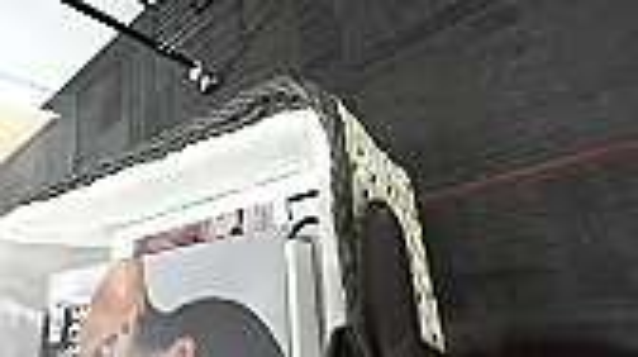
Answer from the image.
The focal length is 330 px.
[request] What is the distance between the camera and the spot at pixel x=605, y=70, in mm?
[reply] 534 millimetres
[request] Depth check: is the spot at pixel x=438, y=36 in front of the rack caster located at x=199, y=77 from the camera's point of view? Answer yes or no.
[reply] Yes
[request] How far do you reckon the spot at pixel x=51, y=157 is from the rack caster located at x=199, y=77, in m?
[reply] 1.303 metres
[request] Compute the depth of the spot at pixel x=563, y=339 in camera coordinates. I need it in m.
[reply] 0.510 metres
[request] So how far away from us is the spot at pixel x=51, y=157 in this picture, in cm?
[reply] 177.0 centimetres
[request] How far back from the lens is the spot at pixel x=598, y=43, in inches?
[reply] 21.4 inches
